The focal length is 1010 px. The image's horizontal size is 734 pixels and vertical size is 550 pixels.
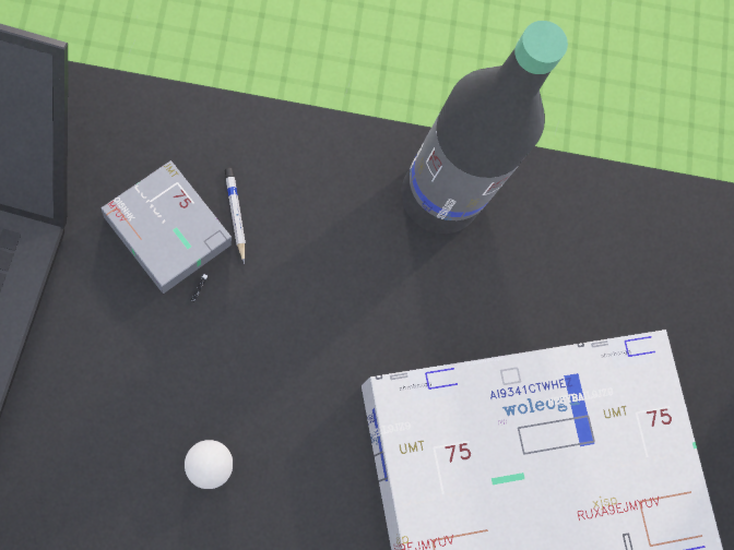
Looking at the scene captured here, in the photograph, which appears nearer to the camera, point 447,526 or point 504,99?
point 504,99

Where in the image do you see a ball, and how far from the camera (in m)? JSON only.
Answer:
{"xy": [209, 464], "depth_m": 0.812}

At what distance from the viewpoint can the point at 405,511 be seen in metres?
0.814

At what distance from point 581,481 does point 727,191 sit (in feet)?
1.110

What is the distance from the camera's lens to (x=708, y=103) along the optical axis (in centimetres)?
196.9

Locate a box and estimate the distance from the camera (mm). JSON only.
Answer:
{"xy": [166, 226], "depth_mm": 869}

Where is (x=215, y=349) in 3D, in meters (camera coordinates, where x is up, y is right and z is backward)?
(-0.065, -0.132, -0.876)

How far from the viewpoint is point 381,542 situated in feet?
2.810

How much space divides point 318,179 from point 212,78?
967 mm

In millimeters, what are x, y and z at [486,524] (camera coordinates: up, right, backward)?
(-202, 96, -822)

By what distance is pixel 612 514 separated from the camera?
840 millimetres

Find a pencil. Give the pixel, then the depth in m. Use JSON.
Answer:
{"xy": [235, 211], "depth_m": 0.903}

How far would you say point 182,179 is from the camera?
88.2cm

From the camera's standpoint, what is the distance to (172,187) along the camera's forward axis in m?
0.879

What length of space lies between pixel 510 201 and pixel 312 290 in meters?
0.207

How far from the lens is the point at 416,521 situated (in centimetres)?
81.4

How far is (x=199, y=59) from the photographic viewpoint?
6.015 feet

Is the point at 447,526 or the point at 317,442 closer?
the point at 447,526

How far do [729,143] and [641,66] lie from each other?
0.221 m

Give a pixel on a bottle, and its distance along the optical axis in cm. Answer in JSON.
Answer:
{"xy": [482, 134], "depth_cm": 74.1}

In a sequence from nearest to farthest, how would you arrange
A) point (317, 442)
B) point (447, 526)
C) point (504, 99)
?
point (504, 99)
point (447, 526)
point (317, 442)
